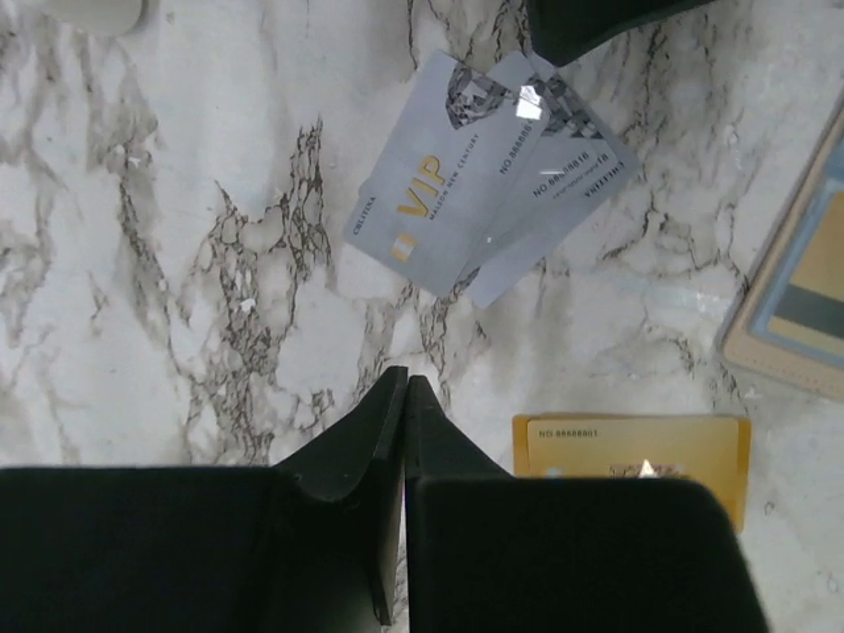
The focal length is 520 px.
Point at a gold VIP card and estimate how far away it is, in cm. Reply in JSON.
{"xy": [704, 451], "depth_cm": 21.5}
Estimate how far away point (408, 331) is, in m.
0.234
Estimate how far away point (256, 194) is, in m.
0.235
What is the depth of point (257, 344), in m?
0.253
